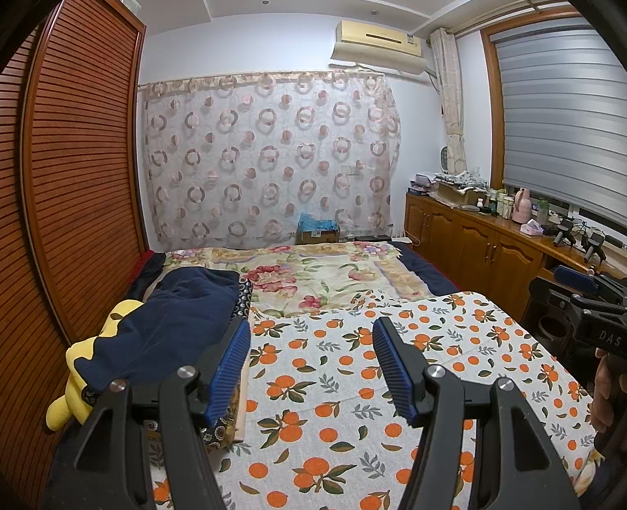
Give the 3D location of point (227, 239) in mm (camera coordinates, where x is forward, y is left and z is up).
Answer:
(2082, 740, 134)

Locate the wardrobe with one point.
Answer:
(81, 168)

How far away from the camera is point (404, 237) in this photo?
2345mm

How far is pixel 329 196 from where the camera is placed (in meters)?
2.12

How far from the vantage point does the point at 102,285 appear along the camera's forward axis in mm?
701

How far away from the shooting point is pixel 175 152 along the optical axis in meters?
1.72

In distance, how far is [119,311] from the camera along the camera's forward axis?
18.91 inches

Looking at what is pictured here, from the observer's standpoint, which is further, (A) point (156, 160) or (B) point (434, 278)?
(A) point (156, 160)

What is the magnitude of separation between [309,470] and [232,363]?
0.709 ft

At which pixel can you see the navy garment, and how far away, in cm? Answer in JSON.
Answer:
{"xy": [167, 320], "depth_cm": 25.9}

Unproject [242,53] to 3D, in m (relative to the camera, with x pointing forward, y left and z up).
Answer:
(1.536, 0.590, 1.673)

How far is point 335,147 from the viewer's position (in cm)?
198.1

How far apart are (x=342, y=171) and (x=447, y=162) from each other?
95.2 centimetres

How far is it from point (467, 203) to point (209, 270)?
1.78 metres

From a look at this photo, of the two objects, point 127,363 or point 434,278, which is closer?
point 127,363

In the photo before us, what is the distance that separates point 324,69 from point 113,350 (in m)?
2.27

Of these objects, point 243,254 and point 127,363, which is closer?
point 127,363

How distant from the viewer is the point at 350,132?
6.377 feet

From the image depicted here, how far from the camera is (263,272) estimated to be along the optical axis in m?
1.24
